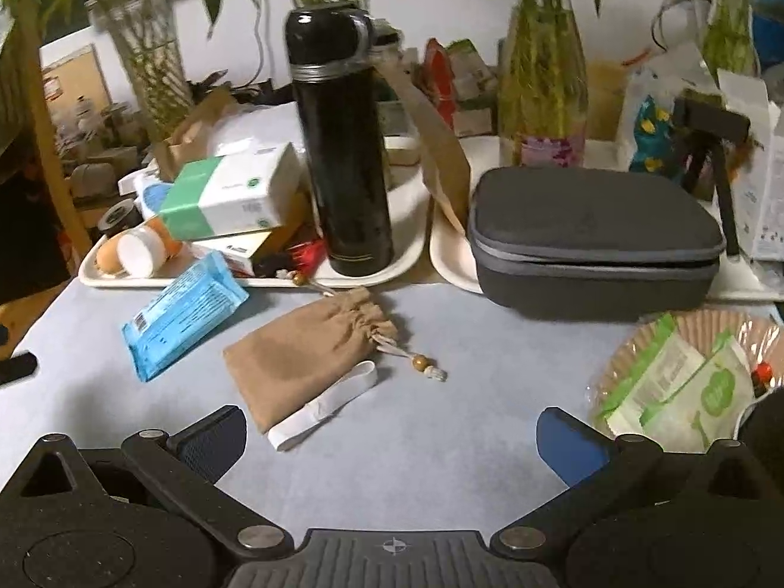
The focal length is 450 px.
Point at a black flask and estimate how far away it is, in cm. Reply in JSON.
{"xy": [328, 38], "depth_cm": 26.9}
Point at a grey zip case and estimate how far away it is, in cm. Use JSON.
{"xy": [589, 245], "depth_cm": 29.3}
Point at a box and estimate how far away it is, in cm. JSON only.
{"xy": [232, 194], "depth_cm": 38.9}
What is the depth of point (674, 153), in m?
0.390
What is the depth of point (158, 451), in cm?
7.7
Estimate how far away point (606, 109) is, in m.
0.561
